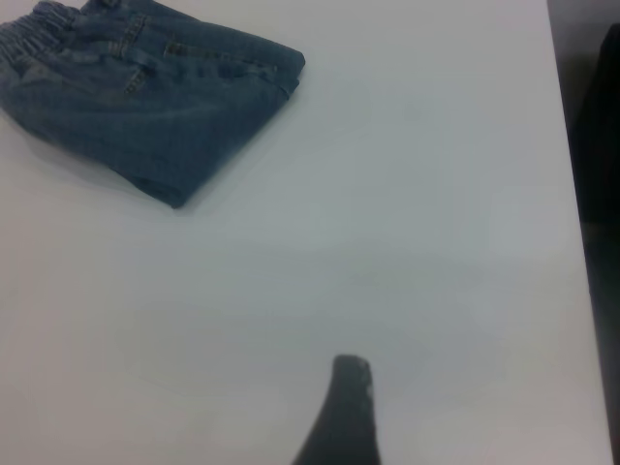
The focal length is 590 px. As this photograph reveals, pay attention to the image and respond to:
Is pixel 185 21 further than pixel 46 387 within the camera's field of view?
Yes

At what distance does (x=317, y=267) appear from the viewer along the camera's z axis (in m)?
0.48

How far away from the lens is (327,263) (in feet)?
1.58

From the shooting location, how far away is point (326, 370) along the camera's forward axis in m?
0.43

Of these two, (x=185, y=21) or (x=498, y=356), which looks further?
(x=185, y=21)

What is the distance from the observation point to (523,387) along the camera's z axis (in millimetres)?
429

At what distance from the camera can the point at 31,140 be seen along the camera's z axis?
54.9 cm

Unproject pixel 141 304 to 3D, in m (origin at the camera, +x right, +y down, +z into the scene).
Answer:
(-0.126, 0.052, 0.459)

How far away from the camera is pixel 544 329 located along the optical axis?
0.45 metres

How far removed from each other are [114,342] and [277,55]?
0.31m

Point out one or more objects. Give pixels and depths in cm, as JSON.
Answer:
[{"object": "pants", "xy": [145, 107], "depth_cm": 53.5}]

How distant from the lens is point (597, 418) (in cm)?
41.9

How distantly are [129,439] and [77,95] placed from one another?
30.0 cm

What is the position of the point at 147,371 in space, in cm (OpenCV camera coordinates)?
(-11.4, 9.8, 43.1)

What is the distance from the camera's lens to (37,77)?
1.700 feet

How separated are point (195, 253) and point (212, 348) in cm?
8.5

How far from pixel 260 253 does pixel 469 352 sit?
18.1 centimetres
